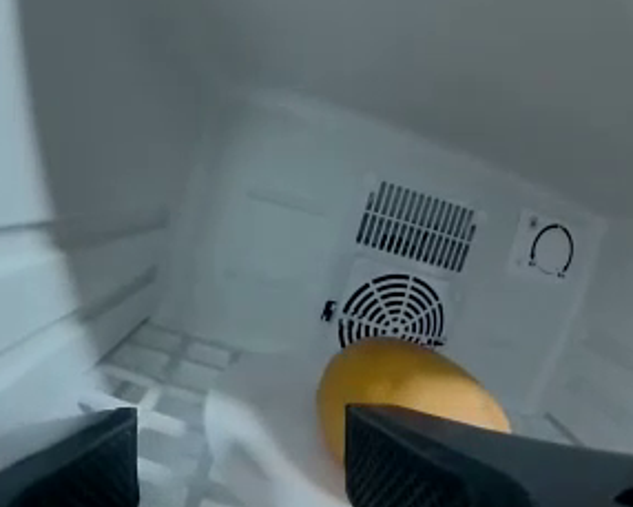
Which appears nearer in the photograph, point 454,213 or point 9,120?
point 9,120

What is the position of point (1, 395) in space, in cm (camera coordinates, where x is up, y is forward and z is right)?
(-4.7, 7.2, -9.7)

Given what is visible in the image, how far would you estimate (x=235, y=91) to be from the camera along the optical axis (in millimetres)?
204

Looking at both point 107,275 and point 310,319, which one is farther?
point 310,319

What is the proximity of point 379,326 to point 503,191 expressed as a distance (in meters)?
0.137

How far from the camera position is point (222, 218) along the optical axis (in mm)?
222

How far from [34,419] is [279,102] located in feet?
0.728

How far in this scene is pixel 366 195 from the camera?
0.766 ft

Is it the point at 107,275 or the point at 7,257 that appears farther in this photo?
the point at 107,275

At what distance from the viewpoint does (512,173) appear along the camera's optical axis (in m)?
0.239

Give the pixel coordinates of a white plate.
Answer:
(273, 435)

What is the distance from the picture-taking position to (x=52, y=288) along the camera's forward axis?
9.3 cm

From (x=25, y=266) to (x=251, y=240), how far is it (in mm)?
158

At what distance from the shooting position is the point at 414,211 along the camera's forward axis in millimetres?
240

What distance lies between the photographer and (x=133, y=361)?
164 millimetres

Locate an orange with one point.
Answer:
(408, 392)

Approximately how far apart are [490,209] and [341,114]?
13.1 cm

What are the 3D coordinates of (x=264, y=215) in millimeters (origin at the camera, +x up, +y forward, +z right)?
(26, 226, -35)

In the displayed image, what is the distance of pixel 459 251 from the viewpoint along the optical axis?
249 millimetres
